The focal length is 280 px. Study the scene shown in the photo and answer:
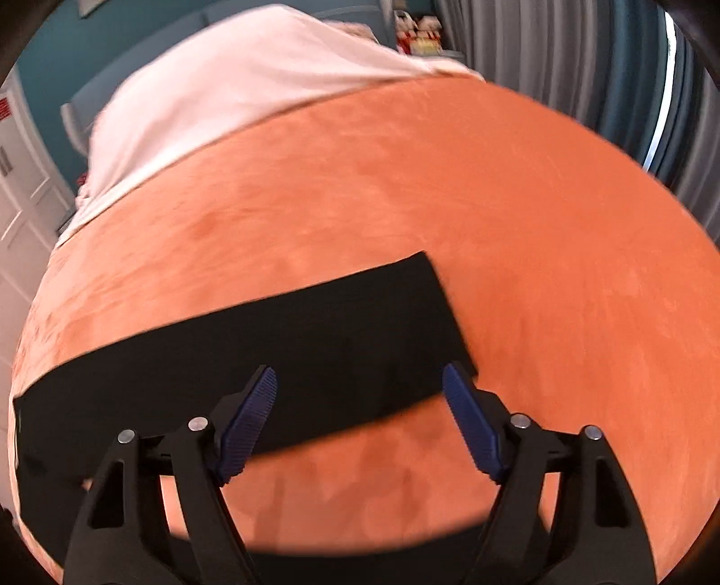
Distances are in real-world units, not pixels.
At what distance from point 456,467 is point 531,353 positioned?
0.102 metres

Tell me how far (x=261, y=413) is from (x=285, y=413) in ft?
0.305

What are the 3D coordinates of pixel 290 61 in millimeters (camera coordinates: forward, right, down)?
(554, -188, -647)

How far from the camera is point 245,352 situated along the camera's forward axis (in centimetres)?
21.2

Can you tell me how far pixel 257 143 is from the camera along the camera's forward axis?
50.3 cm

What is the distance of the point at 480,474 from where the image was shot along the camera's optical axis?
138 millimetres

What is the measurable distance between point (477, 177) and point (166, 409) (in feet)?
1.413

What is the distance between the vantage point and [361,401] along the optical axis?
178mm

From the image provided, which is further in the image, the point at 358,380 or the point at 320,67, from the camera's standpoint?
the point at 320,67

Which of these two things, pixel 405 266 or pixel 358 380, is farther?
pixel 405 266

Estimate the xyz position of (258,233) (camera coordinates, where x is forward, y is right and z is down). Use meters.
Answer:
(0.309, -0.118, -0.071)

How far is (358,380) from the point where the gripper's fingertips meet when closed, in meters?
0.063

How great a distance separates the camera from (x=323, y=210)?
31.3 centimetres

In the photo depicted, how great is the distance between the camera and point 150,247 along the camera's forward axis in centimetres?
35.3

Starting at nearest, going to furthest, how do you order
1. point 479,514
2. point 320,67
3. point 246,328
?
point 479,514
point 246,328
point 320,67

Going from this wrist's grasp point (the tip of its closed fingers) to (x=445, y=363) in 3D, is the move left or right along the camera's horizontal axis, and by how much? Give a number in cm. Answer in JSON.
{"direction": "right", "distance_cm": 6.0}

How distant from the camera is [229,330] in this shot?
22.8 cm

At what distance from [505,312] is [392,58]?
0.885m

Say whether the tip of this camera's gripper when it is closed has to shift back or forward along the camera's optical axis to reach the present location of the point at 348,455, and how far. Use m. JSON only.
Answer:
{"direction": "forward", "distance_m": 0.032}

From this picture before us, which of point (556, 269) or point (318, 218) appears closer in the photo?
point (556, 269)

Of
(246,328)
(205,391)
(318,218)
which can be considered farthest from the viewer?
(318,218)

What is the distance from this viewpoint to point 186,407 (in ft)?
0.610

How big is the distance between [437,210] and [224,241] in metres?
0.257

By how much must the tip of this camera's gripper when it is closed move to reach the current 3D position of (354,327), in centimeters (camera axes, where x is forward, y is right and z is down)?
(8.2, -0.4, -1.0)

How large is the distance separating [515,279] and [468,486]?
6.88 inches

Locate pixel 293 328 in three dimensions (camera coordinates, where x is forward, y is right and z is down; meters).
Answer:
(0.220, -0.053, 0.029)

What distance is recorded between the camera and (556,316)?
190mm
